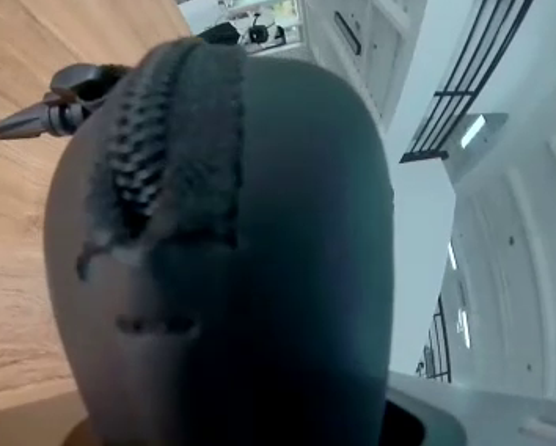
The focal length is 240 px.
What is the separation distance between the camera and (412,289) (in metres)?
3.20

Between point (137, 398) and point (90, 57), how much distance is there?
0.36 meters

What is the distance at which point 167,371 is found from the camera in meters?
0.04

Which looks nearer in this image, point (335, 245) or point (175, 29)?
point (335, 245)

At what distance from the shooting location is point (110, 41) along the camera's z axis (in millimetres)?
254

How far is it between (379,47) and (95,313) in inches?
145.44

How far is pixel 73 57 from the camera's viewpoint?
0.19 m

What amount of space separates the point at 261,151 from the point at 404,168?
424.9 cm

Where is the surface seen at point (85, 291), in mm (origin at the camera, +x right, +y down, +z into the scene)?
(-46, 16, 46)

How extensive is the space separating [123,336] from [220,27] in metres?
3.49

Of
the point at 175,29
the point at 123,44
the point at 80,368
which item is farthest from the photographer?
the point at 175,29

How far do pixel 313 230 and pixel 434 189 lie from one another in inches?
170.93

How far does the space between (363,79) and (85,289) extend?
4.13 metres

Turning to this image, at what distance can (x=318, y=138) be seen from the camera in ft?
0.17

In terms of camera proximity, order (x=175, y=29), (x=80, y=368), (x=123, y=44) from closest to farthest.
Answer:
(x=80, y=368)
(x=123, y=44)
(x=175, y=29)

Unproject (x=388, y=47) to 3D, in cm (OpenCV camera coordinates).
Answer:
(134.3, -211.9, 243.1)

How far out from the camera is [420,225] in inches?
133.61

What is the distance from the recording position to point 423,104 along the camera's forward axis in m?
2.50

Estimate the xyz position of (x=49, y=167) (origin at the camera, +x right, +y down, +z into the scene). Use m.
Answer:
(-0.202, -0.055, 0.159)

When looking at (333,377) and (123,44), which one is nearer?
(333,377)

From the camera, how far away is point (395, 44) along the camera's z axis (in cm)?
230.1

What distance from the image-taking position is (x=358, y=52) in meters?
3.09

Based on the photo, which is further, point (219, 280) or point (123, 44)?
point (123, 44)
